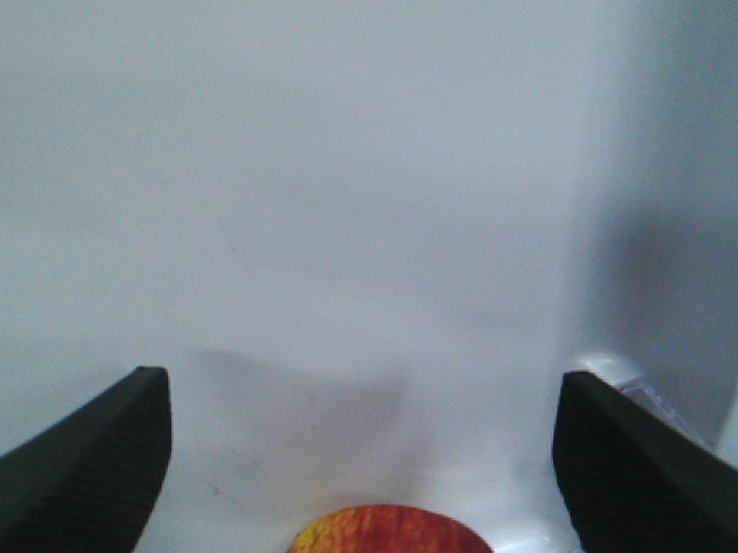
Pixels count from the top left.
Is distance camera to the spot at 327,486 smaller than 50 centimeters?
yes
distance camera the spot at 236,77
14.1 centimeters
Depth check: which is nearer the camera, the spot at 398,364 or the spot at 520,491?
the spot at 398,364
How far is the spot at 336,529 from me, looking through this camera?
18.6 centimeters
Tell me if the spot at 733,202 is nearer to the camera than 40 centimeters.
yes
